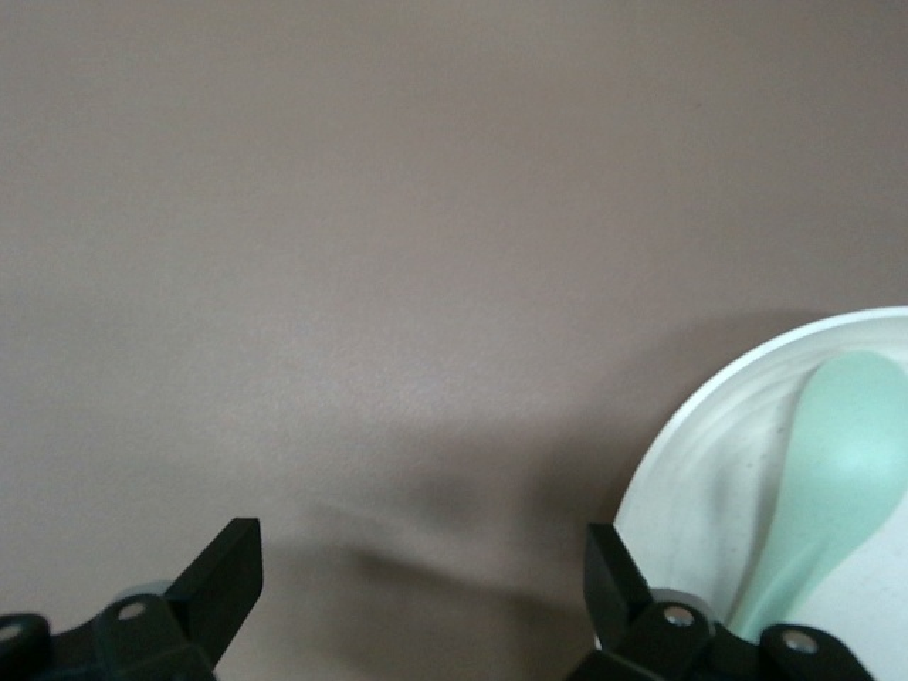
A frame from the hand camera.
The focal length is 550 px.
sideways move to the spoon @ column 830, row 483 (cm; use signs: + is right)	+13
